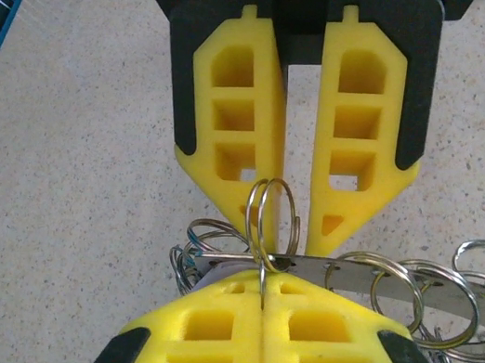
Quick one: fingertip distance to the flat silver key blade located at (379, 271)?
34 millimetres
